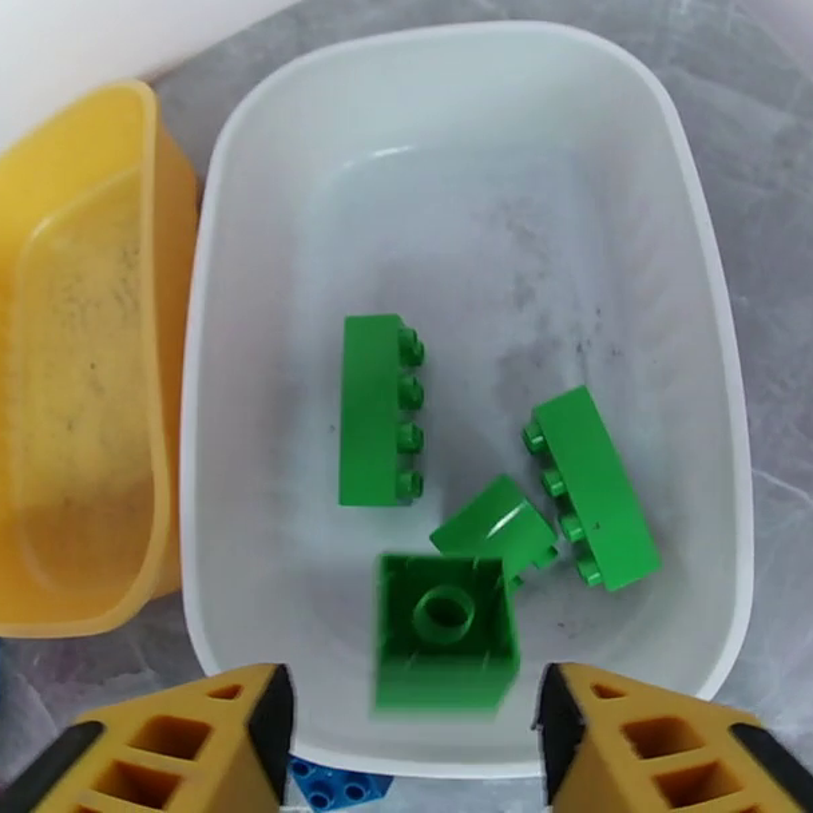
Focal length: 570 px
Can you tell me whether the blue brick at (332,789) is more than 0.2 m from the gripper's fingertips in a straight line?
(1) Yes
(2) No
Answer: 2
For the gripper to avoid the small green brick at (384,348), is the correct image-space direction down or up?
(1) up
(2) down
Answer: 2
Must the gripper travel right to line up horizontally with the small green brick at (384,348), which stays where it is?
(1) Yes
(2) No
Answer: 2
